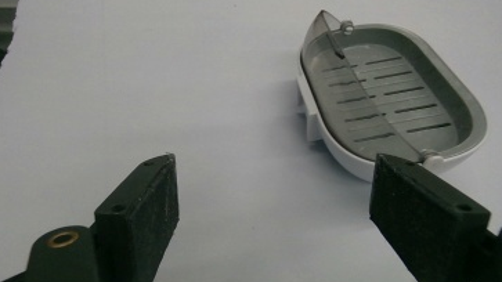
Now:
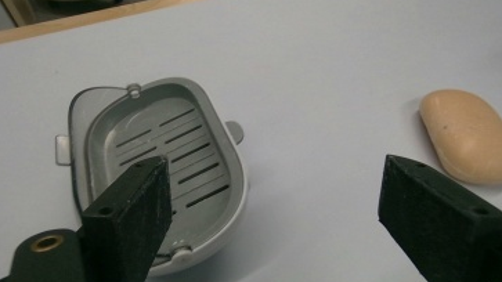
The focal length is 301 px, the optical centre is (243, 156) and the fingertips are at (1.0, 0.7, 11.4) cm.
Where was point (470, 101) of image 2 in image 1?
out of view
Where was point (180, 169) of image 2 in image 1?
[396, 101]
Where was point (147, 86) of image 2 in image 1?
[360, 26]
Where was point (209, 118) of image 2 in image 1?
[435, 63]
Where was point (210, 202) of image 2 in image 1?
[433, 133]
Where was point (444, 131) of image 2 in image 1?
out of view
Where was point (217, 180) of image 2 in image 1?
[437, 117]
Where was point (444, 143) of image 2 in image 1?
out of view
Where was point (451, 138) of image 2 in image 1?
out of view
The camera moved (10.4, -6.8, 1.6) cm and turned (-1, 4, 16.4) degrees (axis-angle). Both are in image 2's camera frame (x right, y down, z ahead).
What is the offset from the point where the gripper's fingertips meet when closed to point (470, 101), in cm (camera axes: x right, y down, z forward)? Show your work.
Match in image 1: out of view, so can't triangulate
Depth by eye ≈ 23.8 cm
Right of the camera ≈ 18.2 cm
Down from the camera ≈ -4.4 cm
From the fingertips = (right, down, depth) − fingertips = (18.2, -4.4, 23.8) − (1.0, 0.7, 11.4) = (17.2, -5.1, 12.4) cm
Would closing now pinch that exact spot? no
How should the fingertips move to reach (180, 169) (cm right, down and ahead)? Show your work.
Match in image 1: (396, 101)
Lens distortion: small
Without the rotation = (396, 101) rotated by (1, -4, -16.4) degrees = (350, 60)
Disparity in x = 350 − 180 = 170 px
Pixels from centre = 350 − 243 = 107 px
Depth = (focal length × move right − pixels from centre × move ahead) / disparity = (301 × 10.4 − 107 × 1.6) / 170 = (3130.4 − 171.2) / 170 = 2959.2 / 170 = 17.4 cm
Right of the camera = (x − centre x) × depth / focal length = (180 − 243) × 17.4 / 301 = -3.6 cm
Down from the camera = (y − centre y) × depth / focal length = (169 − 156) × 17.4 / 301 = 0.8 cm
From the fingertips = (right, down, depth) − fingertips = (-3.6, 0.8, 17.4) − (1.0, 0.7, 11.4) = (-4.6, 0.1, 6.0) cm
Would closing now pinch that exact spot? no
